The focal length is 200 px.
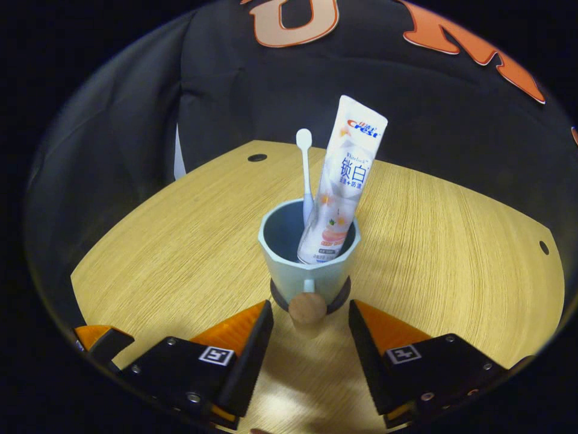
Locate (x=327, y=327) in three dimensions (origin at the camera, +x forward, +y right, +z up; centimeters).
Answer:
(16.8, 3.8, -13.1)

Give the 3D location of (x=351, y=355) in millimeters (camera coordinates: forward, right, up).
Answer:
(135, 57, -155)

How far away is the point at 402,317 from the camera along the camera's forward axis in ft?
0.525

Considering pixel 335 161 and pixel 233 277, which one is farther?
pixel 233 277

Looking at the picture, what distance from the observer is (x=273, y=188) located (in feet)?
1.254

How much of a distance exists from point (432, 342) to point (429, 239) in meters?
0.248

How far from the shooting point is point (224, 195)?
381 mm

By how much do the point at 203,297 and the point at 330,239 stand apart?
18.4cm

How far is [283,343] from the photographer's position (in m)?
0.156

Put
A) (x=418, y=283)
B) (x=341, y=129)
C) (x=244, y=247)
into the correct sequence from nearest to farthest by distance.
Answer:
(x=341, y=129) → (x=418, y=283) → (x=244, y=247)

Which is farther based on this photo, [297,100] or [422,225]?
[297,100]

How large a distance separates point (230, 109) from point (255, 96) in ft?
0.351

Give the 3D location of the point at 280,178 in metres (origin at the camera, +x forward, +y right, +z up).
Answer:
(0.413, -0.020, 0.096)

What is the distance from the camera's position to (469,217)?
26.6 cm

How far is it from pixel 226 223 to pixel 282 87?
43.8 cm

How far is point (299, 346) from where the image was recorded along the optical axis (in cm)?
15.2

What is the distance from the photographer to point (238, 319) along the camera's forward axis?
0.363 feet

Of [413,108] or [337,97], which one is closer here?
[413,108]

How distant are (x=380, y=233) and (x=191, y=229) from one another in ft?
1.026

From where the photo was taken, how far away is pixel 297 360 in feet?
0.458

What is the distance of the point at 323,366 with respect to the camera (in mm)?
130

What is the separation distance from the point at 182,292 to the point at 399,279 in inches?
11.27

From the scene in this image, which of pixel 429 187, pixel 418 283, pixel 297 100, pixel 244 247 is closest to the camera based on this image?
pixel 418 283
